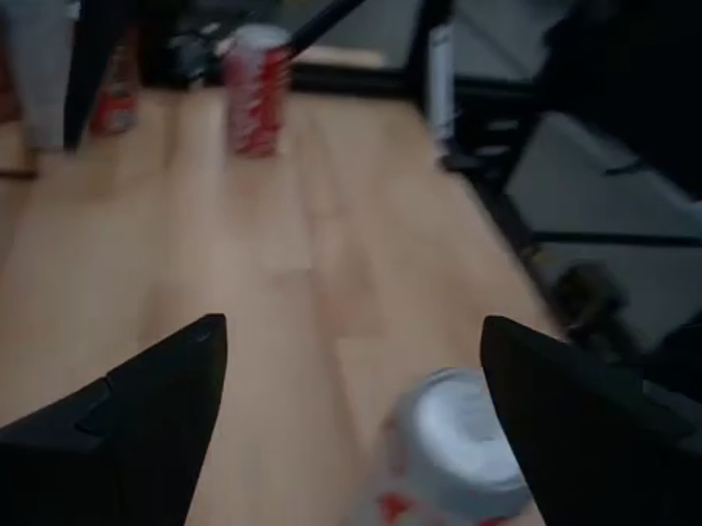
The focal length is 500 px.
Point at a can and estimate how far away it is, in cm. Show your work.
Position in the image: (256, 57)
Opposite edges: (257, 25), (257, 156)
Size in the image = 156 - 25 = 131 px
Physical size ≈ 13.1 cm
Depth = focal length · physical size / size in the image = 500 · 13.1 / 131 = 50.0 cm
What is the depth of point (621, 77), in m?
0.693
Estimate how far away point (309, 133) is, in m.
0.612
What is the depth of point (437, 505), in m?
0.186
